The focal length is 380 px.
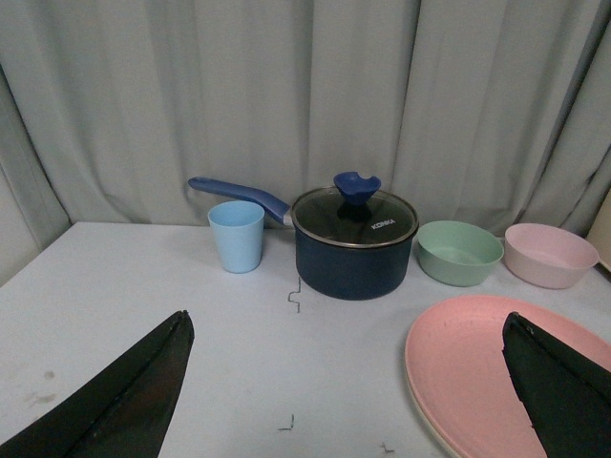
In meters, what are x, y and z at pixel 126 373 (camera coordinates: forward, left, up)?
(0.075, 0.035, -0.028)

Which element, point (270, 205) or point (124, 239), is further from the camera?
point (124, 239)

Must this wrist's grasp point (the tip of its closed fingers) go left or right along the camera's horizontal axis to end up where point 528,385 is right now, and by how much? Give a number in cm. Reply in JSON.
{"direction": "right", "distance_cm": 4.4}

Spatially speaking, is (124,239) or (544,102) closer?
(544,102)

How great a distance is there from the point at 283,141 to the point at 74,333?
0.362 meters

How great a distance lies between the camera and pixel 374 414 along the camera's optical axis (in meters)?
0.358

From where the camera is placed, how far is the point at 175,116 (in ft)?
1.750

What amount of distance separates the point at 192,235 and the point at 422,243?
0.374 metres

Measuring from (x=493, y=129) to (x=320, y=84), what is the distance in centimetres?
25.6

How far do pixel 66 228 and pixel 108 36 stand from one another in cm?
34.3

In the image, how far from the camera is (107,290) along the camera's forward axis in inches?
20.30

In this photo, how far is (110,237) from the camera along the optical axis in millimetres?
628

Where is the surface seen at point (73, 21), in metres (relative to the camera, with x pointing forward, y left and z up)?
(0.471, 0.290, 0.266)

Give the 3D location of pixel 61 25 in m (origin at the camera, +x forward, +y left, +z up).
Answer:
(0.473, 0.305, 0.263)

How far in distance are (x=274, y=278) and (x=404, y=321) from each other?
0.187 m

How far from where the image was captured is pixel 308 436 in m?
0.340

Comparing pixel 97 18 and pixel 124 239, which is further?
pixel 124 239

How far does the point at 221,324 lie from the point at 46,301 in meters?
0.240

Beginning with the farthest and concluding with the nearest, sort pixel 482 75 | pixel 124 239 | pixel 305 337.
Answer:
pixel 124 239 > pixel 482 75 > pixel 305 337

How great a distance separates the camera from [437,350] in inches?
16.44

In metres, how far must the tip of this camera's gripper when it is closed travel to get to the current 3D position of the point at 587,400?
0.055

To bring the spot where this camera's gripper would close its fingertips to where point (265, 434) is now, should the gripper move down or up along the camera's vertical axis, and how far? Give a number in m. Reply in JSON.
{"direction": "down", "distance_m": 0.159}

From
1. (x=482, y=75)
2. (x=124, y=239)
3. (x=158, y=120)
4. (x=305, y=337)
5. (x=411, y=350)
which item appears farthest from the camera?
(x=124, y=239)

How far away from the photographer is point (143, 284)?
0.526 m

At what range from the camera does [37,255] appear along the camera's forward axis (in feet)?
1.946

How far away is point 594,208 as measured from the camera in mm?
593

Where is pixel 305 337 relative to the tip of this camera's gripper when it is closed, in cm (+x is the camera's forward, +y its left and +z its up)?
(34.3, 0.9, -9.8)
